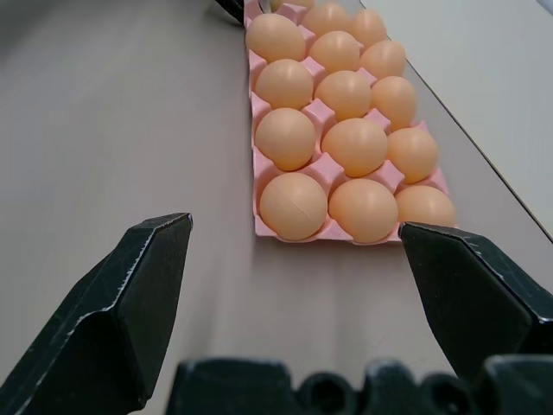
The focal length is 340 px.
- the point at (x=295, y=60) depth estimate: 10 inches
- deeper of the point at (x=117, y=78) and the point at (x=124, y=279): The point at (x=117, y=78)
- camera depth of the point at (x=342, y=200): 8 inches
